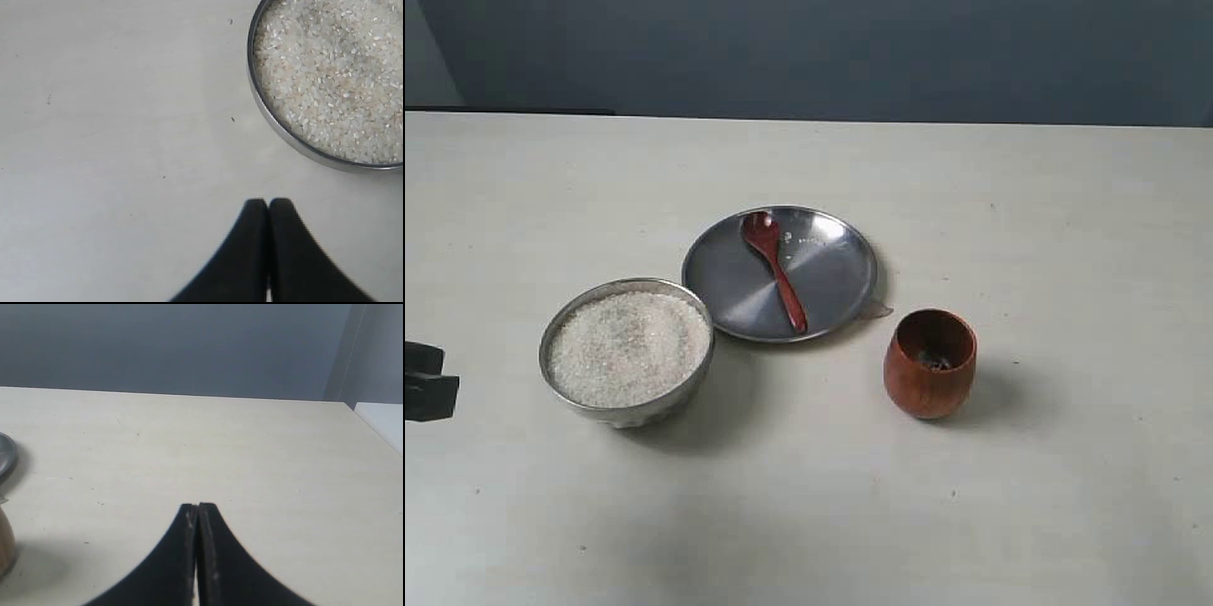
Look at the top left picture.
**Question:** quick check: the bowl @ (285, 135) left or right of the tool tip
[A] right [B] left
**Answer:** [A]

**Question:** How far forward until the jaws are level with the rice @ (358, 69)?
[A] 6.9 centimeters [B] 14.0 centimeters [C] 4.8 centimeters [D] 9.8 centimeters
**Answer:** [B]

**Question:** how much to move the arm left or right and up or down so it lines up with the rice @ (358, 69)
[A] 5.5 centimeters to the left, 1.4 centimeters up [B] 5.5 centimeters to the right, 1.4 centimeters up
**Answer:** [B]

